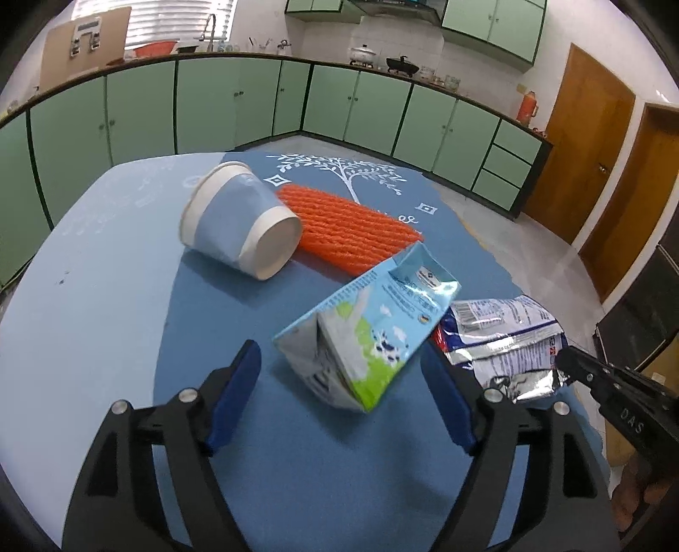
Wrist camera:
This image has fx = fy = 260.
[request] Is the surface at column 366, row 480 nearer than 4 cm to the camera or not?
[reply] No.
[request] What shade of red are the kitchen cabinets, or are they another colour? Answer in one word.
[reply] Green
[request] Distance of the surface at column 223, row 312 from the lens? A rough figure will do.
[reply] 15 cm.
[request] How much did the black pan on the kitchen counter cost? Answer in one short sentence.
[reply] The photo doesn't show what the pan cost, so I can't tell.
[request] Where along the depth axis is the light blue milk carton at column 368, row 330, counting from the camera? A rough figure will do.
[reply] 13 cm.
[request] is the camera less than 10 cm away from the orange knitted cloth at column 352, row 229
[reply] No.
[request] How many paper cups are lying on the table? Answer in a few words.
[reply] Just one cup
